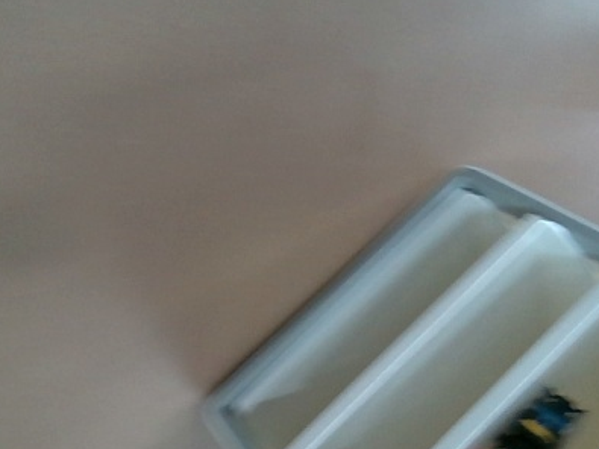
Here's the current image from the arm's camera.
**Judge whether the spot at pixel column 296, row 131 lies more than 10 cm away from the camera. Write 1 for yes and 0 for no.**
1

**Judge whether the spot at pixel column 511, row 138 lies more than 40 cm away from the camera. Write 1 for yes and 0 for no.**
1

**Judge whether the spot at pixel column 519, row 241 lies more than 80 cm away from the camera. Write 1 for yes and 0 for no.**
0

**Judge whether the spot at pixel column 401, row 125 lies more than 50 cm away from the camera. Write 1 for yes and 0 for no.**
0

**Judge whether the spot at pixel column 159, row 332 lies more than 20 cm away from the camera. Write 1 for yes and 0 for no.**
1

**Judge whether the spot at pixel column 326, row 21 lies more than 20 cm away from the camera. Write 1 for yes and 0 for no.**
1

